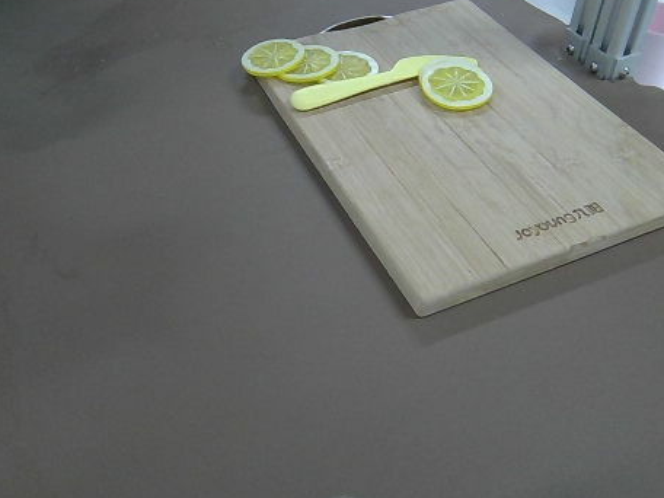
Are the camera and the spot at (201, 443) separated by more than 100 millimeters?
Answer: Yes
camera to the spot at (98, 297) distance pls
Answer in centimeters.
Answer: 43.9 centimeters
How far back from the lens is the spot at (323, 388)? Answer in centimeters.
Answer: 39.2 centimeters
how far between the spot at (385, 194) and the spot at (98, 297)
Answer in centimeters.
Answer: 20.9 centimeters
